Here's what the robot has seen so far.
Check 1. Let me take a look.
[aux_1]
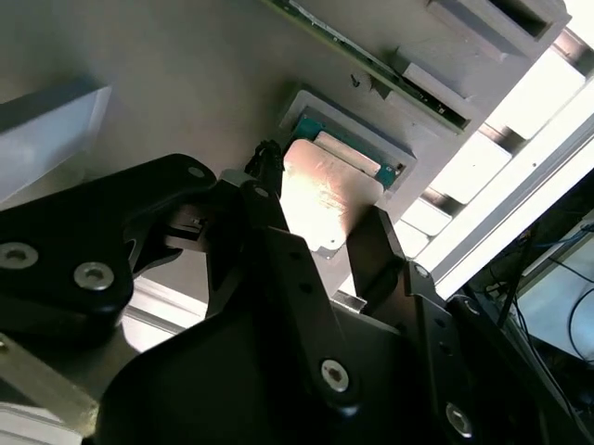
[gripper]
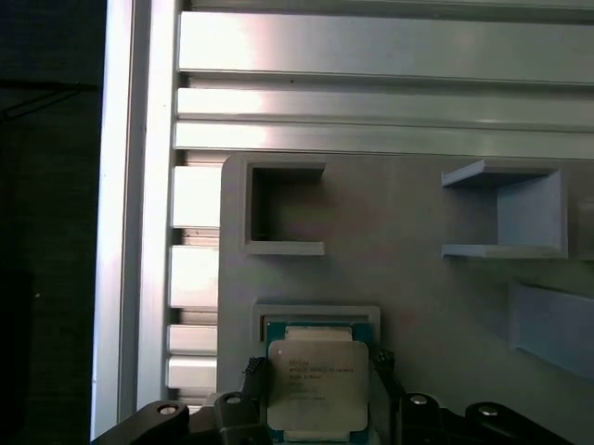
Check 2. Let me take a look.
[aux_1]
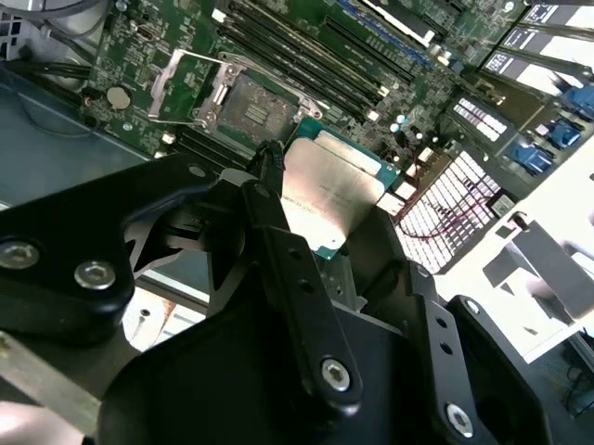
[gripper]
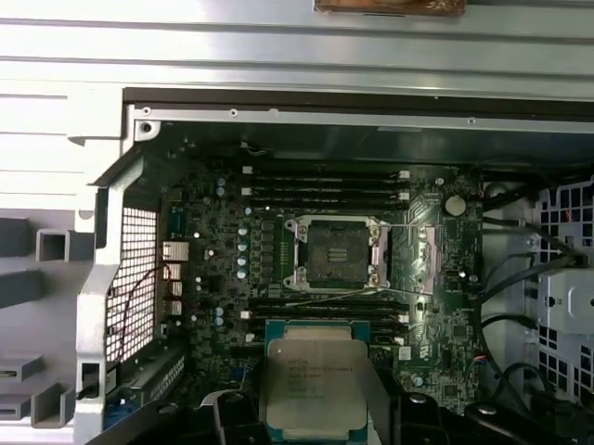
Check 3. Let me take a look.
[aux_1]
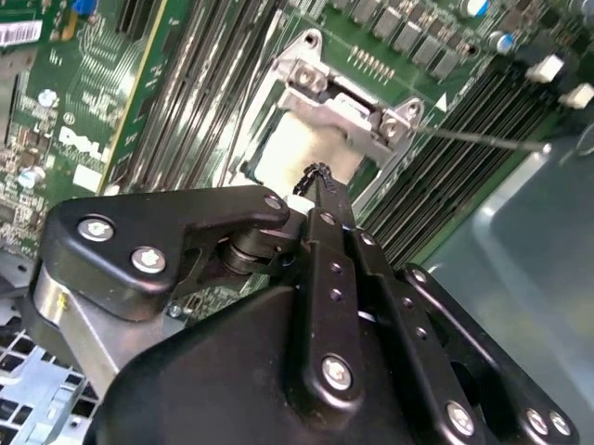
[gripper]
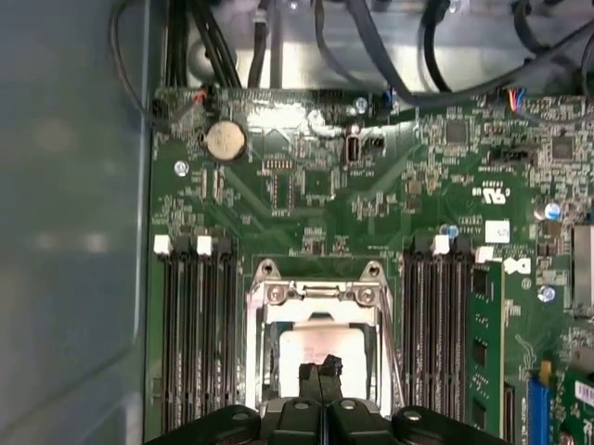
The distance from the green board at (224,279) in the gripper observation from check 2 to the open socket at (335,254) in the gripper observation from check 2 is 11.0 centimeters.
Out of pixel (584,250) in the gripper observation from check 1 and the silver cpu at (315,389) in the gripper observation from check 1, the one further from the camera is pixel (584,250) in the gripper observation from check 1.
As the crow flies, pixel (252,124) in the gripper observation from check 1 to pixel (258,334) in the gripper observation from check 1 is 10.3 centimeters.
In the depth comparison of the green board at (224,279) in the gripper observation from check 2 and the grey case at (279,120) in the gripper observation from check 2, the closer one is the grey case.
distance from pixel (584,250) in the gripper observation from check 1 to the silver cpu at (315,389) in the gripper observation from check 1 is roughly 14.7 centimeters
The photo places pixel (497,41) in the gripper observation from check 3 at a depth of 21.3 centimeters.
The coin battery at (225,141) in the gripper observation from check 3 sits 19.0 centimeters from the camera.
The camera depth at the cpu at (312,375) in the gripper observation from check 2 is 15.5 centimeters.
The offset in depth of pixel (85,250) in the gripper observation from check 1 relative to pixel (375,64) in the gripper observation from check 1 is 83.1 centimeters.
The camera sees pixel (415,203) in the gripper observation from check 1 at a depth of 17.9 centimeters.
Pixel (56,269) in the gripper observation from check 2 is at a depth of 36.9 centimeters.
